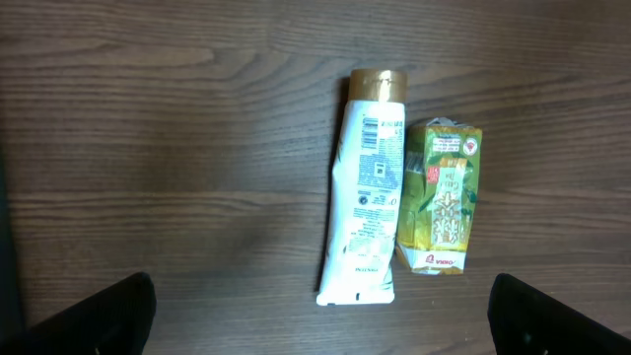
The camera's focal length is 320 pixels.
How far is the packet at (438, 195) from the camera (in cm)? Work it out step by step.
Real span ≈ 6.3 cm
Edge pixels: (402, 192), (476, 200)
Span in pixels = √((476 - 402)² + (200 - 192)²) = 74 px
Distance = focal length · real span / span in pixels = 320 · 6.3 / 74 = 27.2 cm
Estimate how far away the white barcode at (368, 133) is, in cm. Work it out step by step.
Real span ≈ 2.4 cm
Edge pixels: (368, 148), (370, 119)
Span in pixels = √((370 - 368)² + (148 - 119)²) = 29 px
Distance = focal length · real span / span in pixels = 320 · 2.4 / 29 = 26.5 cm
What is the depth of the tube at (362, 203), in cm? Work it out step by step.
Real span ≈ 20.4 cm
Edge pixels: (355, 302), (372, 69)
Span in pixels = √((372 - 355)² + (302 - 69)²) = 234 px
Distance = focal length · real span / span in pixels = 320 · 20.4 / 234 = 27.9 cm
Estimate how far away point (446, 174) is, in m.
0.261
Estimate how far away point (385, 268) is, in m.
0.288
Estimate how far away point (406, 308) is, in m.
0.320
